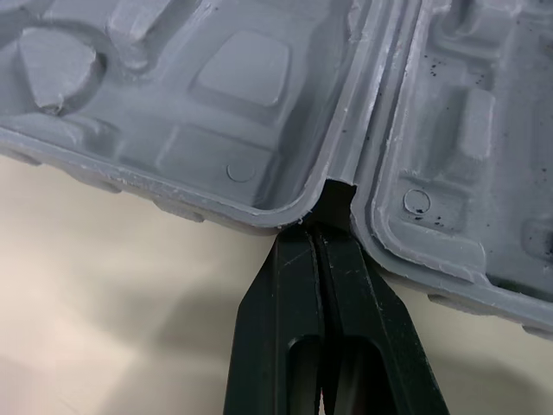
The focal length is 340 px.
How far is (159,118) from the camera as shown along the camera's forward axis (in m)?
0.108

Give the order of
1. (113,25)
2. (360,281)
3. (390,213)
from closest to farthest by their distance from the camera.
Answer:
(360,281) → (390,213) → (113,25)

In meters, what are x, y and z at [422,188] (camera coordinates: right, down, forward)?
(0.042, -0.005, 0.097)

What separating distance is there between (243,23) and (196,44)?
1.9cm

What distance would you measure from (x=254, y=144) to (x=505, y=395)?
94 mm

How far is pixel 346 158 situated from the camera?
0.287 ft

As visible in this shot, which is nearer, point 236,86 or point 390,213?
point 390,213

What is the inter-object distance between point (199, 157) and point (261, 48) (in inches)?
1.91

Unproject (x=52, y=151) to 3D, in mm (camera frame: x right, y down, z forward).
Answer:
(-60, -14, 90)

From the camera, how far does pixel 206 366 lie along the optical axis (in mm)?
94

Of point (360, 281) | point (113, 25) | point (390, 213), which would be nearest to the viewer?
point (360, 281)

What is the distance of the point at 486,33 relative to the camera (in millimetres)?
123

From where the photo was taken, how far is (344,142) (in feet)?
0.294

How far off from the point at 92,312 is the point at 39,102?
64 millimetres

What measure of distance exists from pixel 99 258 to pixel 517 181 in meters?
0.130

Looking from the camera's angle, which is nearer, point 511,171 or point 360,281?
point 360,281

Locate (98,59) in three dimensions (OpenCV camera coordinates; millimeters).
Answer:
(-58, -48, 110)

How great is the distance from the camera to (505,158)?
107 millimetres

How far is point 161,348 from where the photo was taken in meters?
0.096

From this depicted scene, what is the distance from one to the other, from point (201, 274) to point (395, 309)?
57 mm

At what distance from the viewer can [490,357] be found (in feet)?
0.276

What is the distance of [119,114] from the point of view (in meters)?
0.107

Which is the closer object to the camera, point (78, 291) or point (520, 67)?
point (78, 291)
